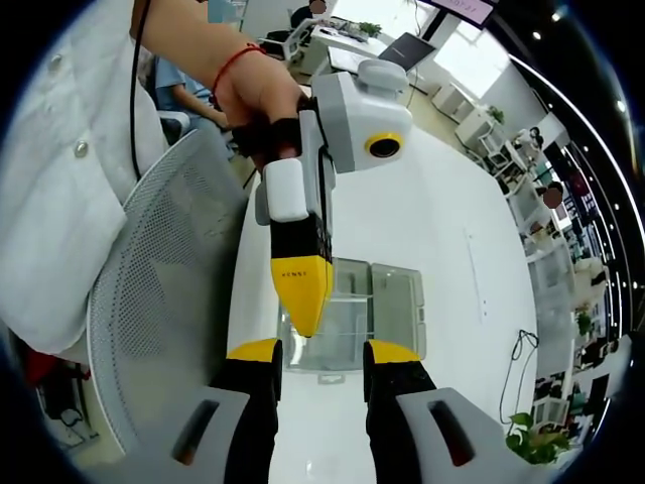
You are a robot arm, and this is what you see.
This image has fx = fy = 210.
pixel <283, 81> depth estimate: 109 millimeters
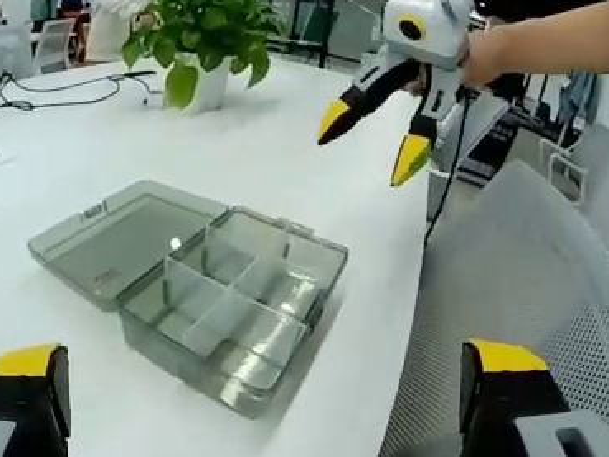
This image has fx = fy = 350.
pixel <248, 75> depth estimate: 1134 millimeters
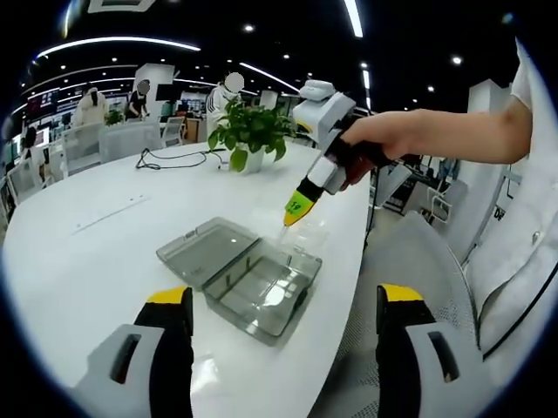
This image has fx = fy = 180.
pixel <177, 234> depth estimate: 336 millimeters
